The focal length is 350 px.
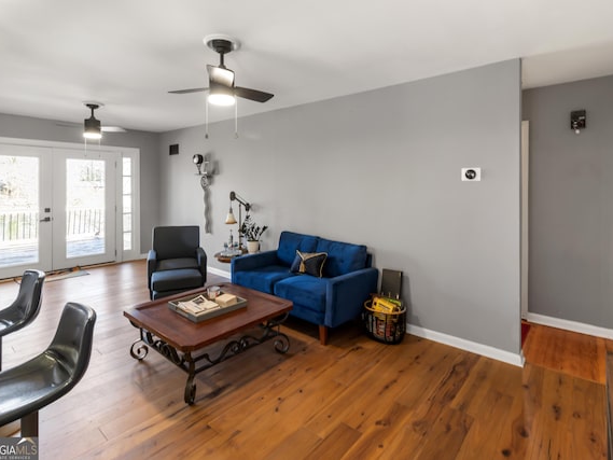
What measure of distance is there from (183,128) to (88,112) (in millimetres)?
1630

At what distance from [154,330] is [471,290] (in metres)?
2.63

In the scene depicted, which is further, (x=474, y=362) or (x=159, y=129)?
(x=159, y=129)

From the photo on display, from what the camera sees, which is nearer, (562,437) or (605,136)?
(562,437)

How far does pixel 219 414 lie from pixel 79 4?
264 centimetres

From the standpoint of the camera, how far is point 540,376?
265 centimetres

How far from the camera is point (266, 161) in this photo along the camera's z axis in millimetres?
4858

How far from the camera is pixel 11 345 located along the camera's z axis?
10.3 ft

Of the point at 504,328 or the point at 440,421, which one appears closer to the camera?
the point at 440,421

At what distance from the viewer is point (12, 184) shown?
534 cm

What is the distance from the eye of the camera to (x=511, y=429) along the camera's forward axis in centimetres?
206

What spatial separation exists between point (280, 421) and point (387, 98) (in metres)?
3.03

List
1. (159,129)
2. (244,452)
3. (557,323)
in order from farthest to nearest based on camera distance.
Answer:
(159,129) > (557,323) > (244,452)

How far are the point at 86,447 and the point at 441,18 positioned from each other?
3265 millimetres

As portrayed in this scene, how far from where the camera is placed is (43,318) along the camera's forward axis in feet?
12.4

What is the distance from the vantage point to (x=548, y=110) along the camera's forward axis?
343 centimetres

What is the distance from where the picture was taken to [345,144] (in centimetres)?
389

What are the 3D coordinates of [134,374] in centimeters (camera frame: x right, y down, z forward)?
(-131, 110, 269)

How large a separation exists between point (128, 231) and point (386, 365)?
18.8ft

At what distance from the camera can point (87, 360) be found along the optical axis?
160cm

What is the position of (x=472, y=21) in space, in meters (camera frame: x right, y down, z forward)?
(1.06, -1.33, 2.20)

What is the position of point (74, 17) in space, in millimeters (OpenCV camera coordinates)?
(-1473, -1353, 2255)

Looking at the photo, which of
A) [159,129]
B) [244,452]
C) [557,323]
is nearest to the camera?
[244,452]
